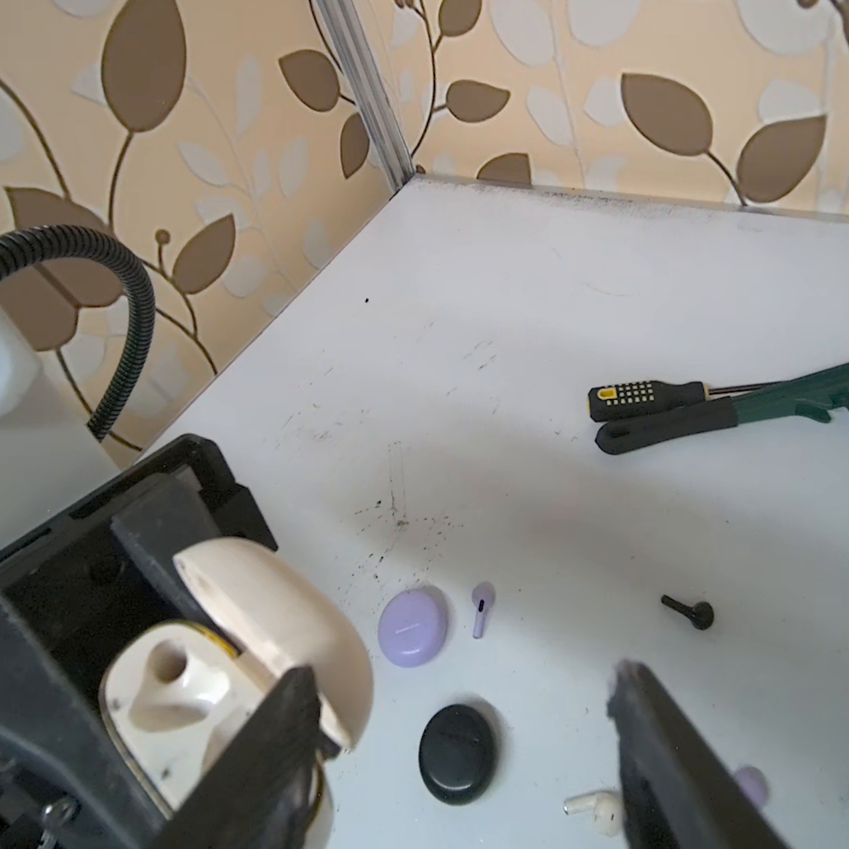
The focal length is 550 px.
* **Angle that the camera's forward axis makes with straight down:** 43°
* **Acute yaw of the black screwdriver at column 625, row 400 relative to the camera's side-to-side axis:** 3°
